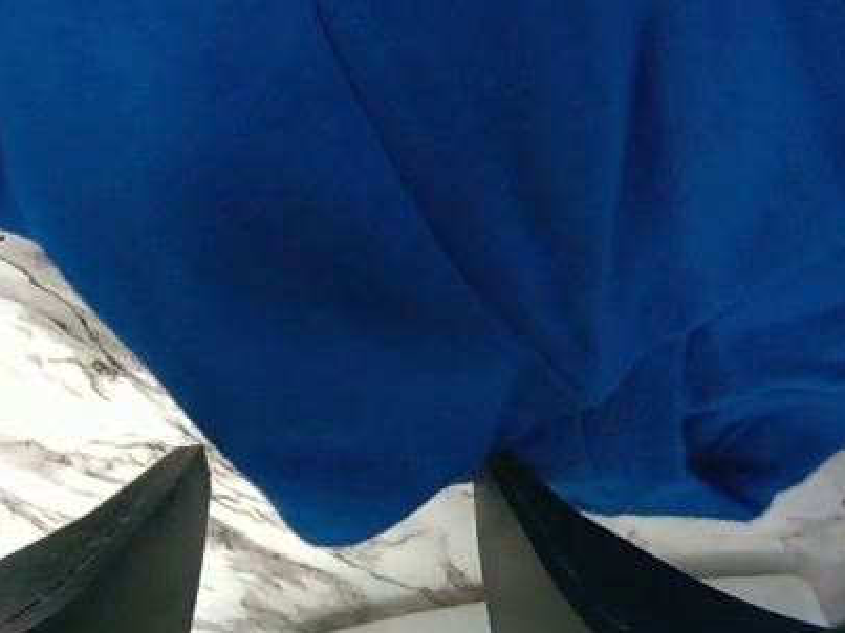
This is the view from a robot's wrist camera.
fingertips—the blue cloth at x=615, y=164 distance?
A: 0.076 metres
B: 0.124 metres
C: 0.202 metres
D: 0.330 metres
A

